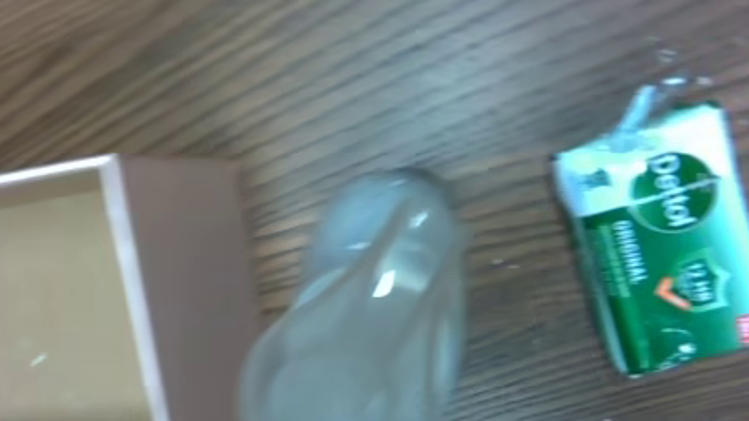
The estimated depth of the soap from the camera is 20.7 cm.
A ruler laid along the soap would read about 9.8 cm.
